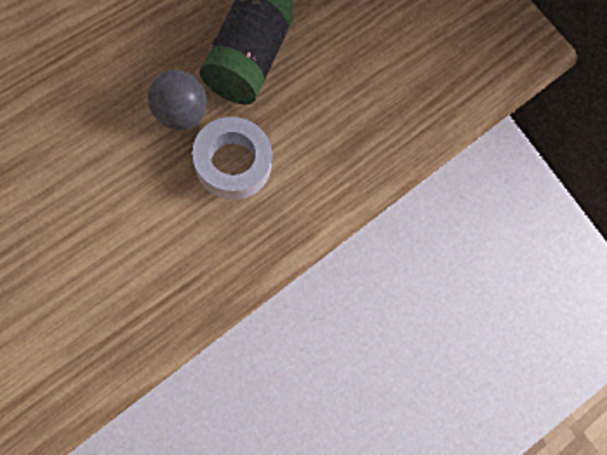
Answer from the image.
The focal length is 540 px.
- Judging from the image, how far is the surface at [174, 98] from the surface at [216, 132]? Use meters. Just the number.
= 0.04
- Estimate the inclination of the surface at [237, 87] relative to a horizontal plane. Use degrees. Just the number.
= 90
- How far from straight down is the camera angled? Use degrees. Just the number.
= 17
